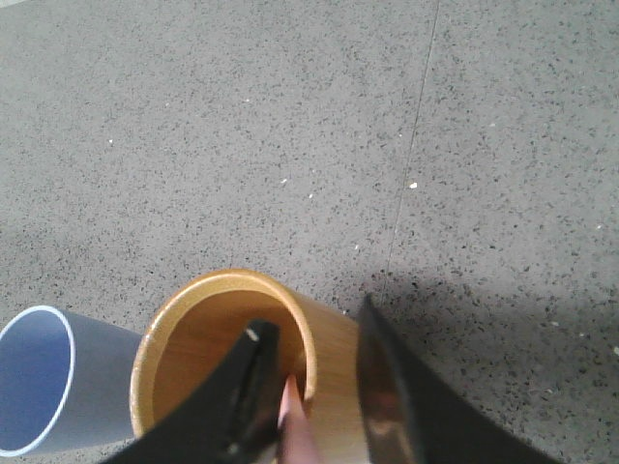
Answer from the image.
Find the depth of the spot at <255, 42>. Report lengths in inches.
Roughly 17.3 inches from the viewpoint.
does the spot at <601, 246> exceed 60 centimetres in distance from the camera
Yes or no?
no
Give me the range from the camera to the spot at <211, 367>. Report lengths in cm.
Close to 21.7 centimetres.
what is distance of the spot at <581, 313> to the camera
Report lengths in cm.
The spot at <581, 313> sits about 24.6 centimetres away.
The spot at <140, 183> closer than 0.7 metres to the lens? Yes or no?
yes
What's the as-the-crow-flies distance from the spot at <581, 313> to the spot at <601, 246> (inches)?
Somewhere around 1.5 inches.
